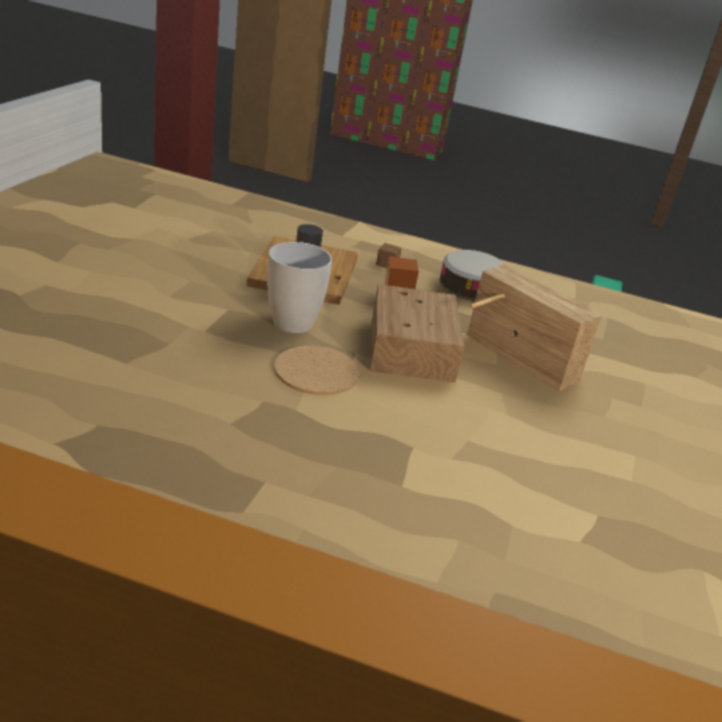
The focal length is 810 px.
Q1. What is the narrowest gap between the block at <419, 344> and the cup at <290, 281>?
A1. 5.6 centimeters

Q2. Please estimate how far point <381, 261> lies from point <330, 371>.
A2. 27.9 centimeters

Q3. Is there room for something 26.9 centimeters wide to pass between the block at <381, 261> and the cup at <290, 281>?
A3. no

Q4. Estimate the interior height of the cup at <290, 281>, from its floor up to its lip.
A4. 7.7 centimeters

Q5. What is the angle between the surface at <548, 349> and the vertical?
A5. 0 degrees

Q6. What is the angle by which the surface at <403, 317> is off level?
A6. 1 degree

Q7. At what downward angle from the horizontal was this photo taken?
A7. 31 degrees

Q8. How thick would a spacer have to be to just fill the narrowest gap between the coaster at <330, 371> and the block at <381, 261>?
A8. 23.5 centimeters

